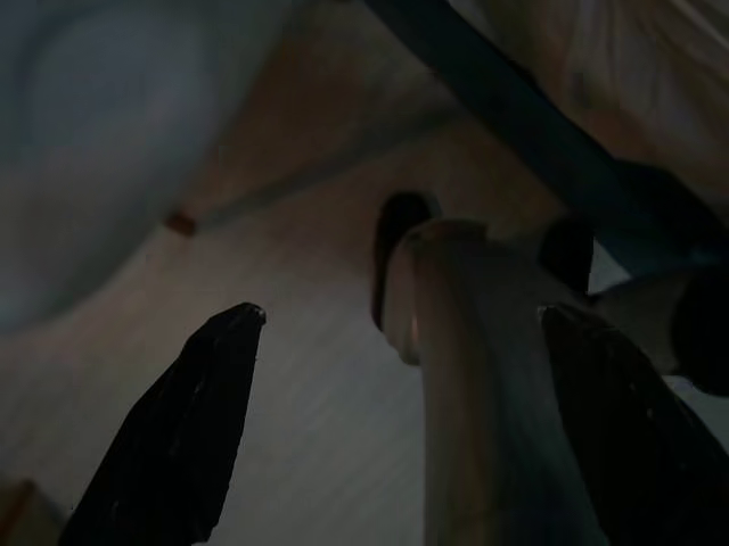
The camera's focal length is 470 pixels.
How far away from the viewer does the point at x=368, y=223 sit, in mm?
604 mm.

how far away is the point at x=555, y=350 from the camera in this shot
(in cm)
10.2 cm.

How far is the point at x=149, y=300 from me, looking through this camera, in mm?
620 mm.

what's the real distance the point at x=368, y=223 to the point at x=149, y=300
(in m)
0.312 m.

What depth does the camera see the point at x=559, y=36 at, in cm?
30.1 cm.

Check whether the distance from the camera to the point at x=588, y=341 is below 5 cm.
No.

